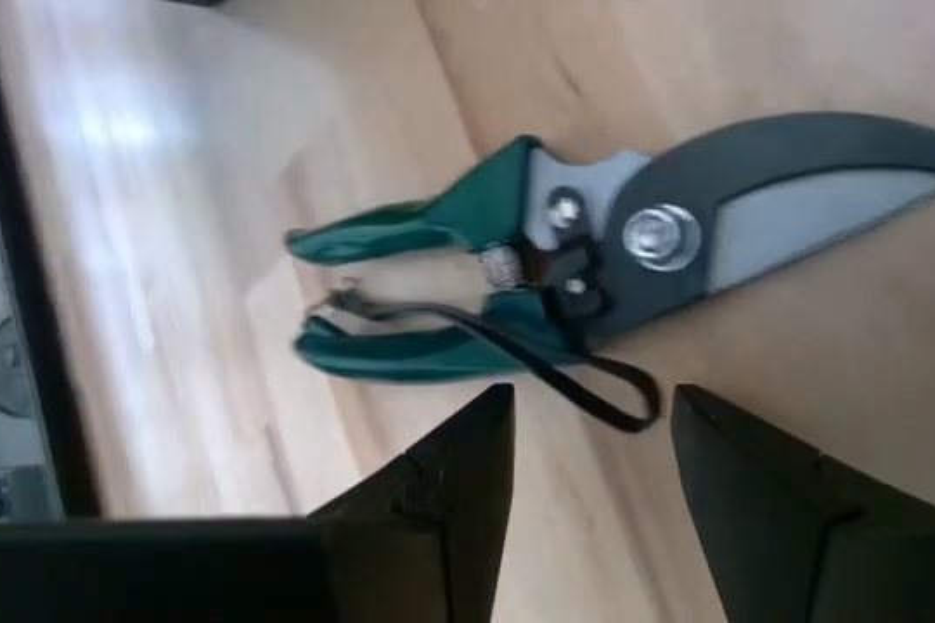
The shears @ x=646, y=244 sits 1.3 inches from the gripper's fingertips.
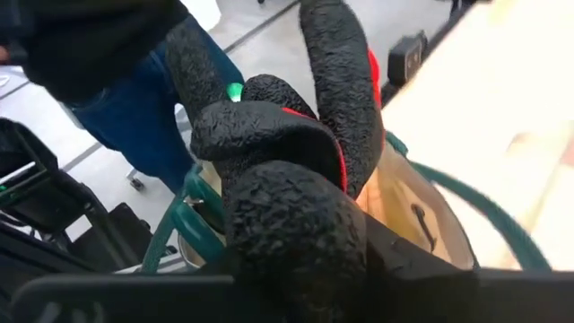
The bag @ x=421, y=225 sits 3.2 inches from the gripper's fingertips.
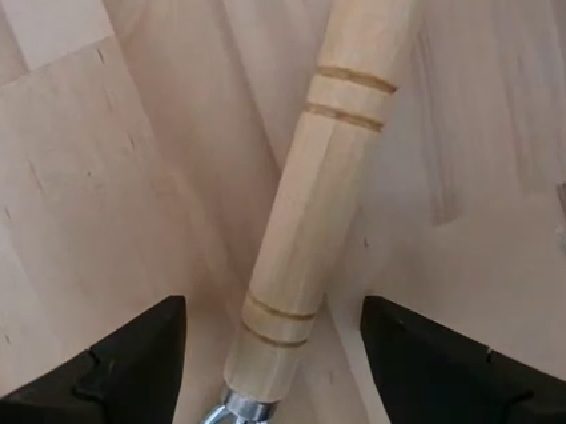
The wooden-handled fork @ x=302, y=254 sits 1.0 inches from the gripper's fingertips.
